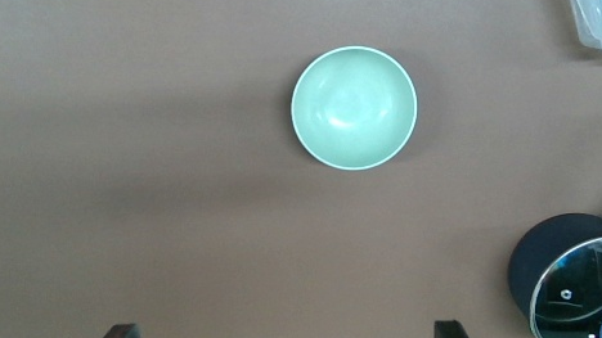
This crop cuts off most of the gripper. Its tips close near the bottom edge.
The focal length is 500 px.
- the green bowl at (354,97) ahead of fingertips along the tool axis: 41.7 cm
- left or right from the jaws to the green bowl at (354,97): Right
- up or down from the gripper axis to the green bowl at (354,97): Up
